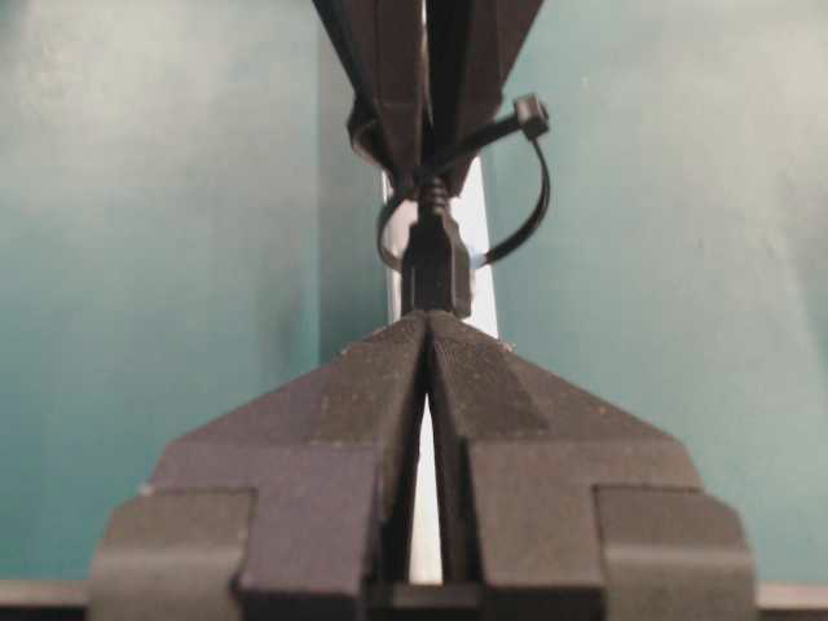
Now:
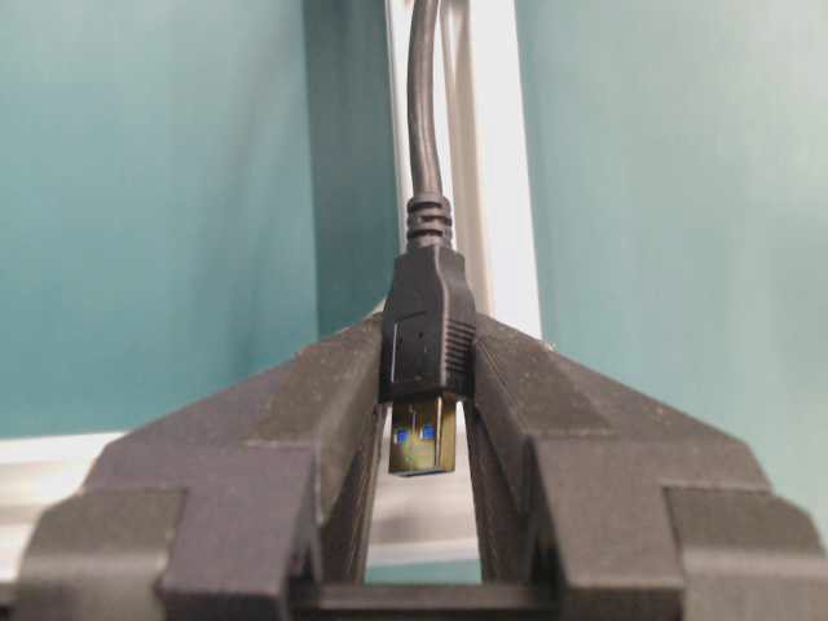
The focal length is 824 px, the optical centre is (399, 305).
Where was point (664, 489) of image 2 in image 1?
on the gripper
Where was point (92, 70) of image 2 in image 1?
[133, 394]
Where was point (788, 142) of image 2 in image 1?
[749, 460]
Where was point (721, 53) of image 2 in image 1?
[681, 381]
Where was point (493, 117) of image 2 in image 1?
hidden
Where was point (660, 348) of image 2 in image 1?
out of view
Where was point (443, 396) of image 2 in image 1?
moved
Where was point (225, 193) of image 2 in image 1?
hidden
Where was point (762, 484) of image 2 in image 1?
on the gripper
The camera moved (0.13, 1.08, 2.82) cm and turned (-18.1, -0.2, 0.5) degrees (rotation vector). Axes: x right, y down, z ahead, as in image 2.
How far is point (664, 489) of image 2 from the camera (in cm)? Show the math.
In image 1: it moves with the camera, so can't triangulate
Estimated depth ≈ 7.5 cm
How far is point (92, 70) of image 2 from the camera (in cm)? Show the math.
In image 1: (133, 394)
Lens distortion: small
Without the rotation = (133, 394) rotated by (18.1, 0.2, -0.5) degrees = (132, 133)
Parallax in y = 133 - 70 = 63 px
Pixels from centre = 133 - 305 = -172 px
Depth = (focal length · move down - pixels from centre · move ahead) / parallax = (824 · 1.08 - (-172) · 2.82) / 63 = (889.92 - (-485.04)) / 63 = 1374.96 / 63 = 21.8 cm
